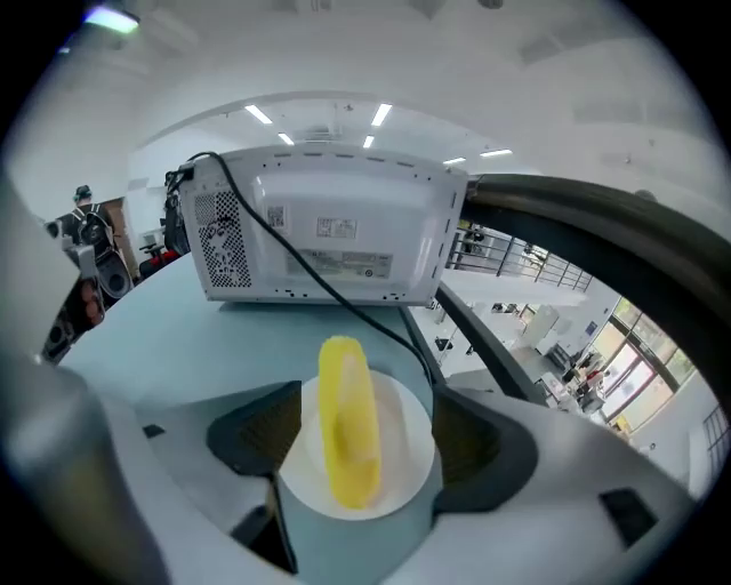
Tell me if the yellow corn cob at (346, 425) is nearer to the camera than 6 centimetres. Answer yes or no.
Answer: no
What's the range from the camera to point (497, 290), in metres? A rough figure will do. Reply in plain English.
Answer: From where the picture was taken, point (497, 290) is about 2.63 metres away.
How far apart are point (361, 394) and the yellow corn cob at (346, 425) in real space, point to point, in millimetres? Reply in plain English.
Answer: The yellow corn cob at (346, 425) lies at a distance from point (361, 394) of about 30 millimetres.
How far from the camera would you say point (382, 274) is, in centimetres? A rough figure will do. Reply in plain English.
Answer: Measured from the camera, point (382, 274) is 24 centimetres away.
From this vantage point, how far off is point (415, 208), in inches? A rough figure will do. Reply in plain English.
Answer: Point (415, 208) is at a depth of 8 inches.
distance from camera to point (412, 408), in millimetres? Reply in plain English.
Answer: The distance between the lens and point (412, 408) is 168 millimetres.
